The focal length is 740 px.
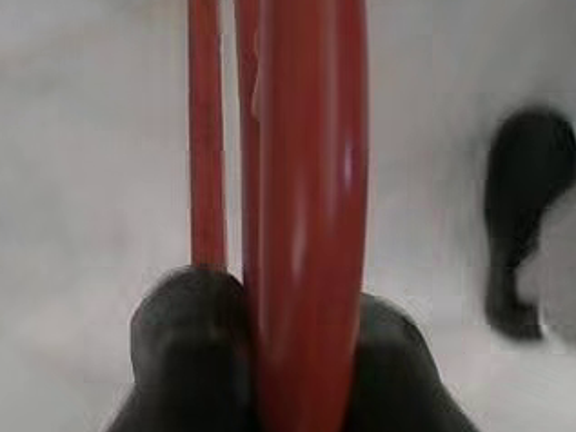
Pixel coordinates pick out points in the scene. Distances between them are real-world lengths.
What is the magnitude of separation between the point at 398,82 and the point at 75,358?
39.0cm

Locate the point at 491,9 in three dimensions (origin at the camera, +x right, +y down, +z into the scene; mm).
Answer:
(163, -167, 627)

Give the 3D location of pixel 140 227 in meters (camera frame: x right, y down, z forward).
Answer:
(-0.135, 0.011, 0.673)

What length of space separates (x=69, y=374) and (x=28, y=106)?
0.848ft

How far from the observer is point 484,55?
63.3 centimetres

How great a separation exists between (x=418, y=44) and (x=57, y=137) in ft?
1.07

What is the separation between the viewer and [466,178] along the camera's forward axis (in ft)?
2.12

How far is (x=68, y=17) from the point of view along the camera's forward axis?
648 mm

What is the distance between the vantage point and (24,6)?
2.128 feet

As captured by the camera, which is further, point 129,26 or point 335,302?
point 129,26

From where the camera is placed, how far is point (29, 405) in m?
0.71

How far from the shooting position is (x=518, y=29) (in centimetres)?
63.0

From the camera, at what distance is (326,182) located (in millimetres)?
63

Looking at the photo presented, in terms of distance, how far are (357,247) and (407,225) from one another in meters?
0.59

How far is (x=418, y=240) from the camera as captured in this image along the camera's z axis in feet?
2.15

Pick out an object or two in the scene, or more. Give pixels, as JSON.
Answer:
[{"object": "red hanger", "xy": [309, 127]}]

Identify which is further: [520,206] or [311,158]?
[520,206]
